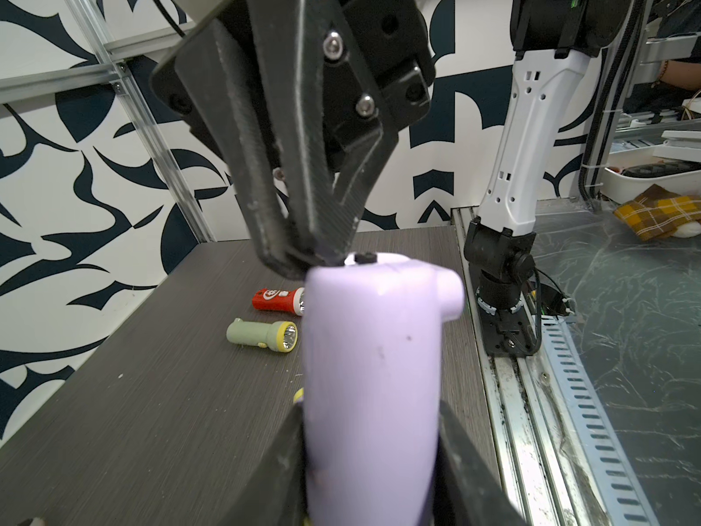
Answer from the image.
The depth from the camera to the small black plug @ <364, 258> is 7 centimeters.
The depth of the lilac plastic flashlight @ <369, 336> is 6 centimeters.
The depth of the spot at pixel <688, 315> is 40 centimeters.
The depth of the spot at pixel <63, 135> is 61 centimeters.
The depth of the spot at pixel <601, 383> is 36 centimeters.
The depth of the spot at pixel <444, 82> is 59 centimeters.
